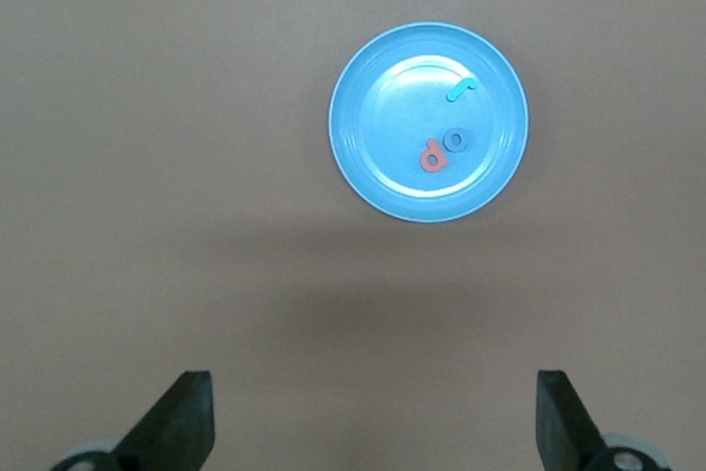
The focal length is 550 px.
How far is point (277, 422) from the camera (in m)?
0.601
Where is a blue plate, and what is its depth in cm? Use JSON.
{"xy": [427, 115], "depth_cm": 56.3}
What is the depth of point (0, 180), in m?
0.554
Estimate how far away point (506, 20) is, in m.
0.561
